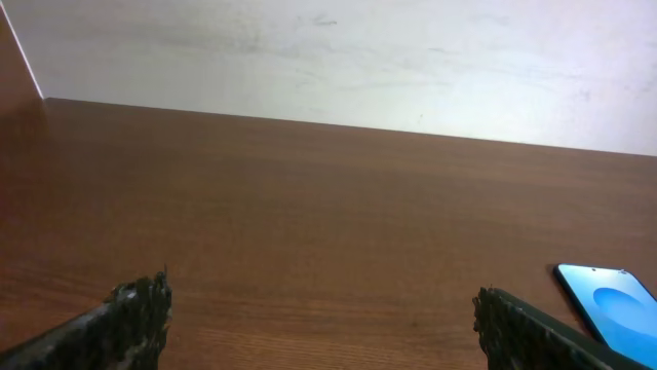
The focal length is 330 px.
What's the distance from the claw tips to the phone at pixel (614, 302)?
0.343 m
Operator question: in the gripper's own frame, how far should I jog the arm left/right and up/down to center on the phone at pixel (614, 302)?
0.263 m to the right / 0.158 m down
